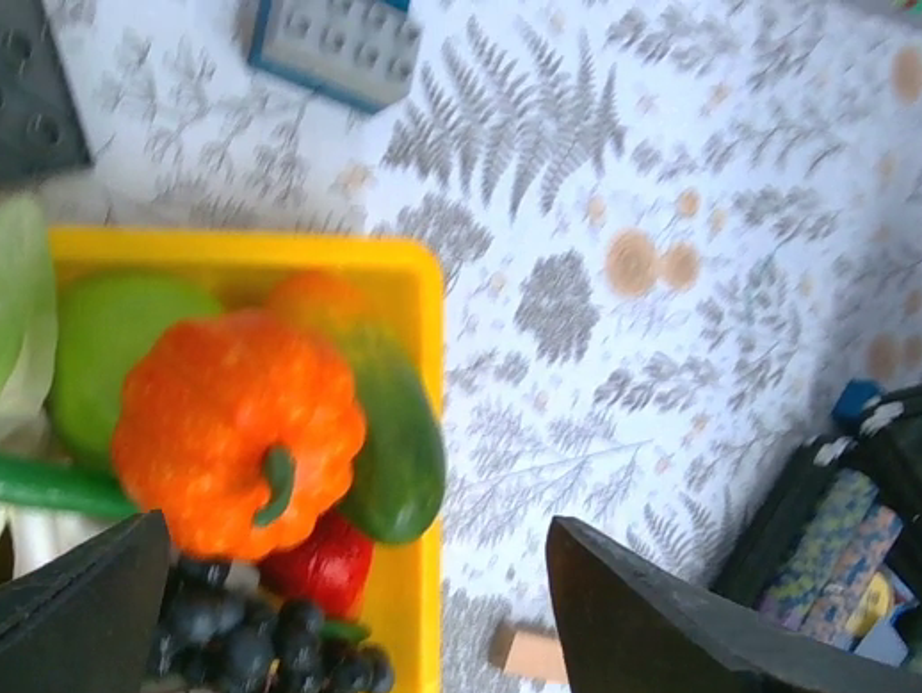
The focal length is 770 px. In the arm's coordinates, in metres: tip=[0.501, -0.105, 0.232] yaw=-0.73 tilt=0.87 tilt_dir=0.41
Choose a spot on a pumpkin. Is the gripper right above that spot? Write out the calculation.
Pumpkin: pixel (237, 435)
Where the gripper would land: (230, 474)
Error right in the image ~ 0.002 m
Error up in the image ~ 0.011 m
Image right, in the arm's axes = (cos(yaw), sin(yaw)) = (cos(-0.73), sin(-0.73)) = (0.745, -0.667)
Image up, in the arm's axes = (-sin(yaw), cos(yaw)) = (0.667, 0.745)
Move = error right * image right + error up * image up = 0.002 * (0.745, -0.667) + 0.011 * (0.667, 0.745) = (0.009, 0.007) m
Goal = tip + move = (0.501, -0.105) + (0.009, 0.007) = (0.510, -0.098) m
Distance to move = sqrt(0.009**2 + 0.007**2) = 0.011 m
Lined up (within 0.02 m)? 0.011 < 0.02, so yes
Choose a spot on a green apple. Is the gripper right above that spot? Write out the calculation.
Green apple: pixel (118, 307)
Where the gripper would land: (230, 474)
Error right in the image ~ -0.021 m
Error up in the image ~ 0.050 m
Image right, in the arm's axes = (cos(yaw), sin(yaw)) = (cos(-0.73), sin(-0.73)) = (0.745, -0.667)
Image up, in the arm's axes = (-sin(yaw), cos(yaw)) = (0.667, 0.745)
Move = error right * image right + error up * image up = -0.021 * (0.745, -0.667) + 0.050 * (0.667, 0.745) = (0.018, 0.051) m
Goal = tip + move = (0.501, -0.105) + (0.018, 0.051) = (0.519, -0.054) m
Distance to move = sqrt(0.018**2 + 0.051**2) = 0.054 m
Lined up (within 0.02 m)? 0.054 >= 0.02, so no
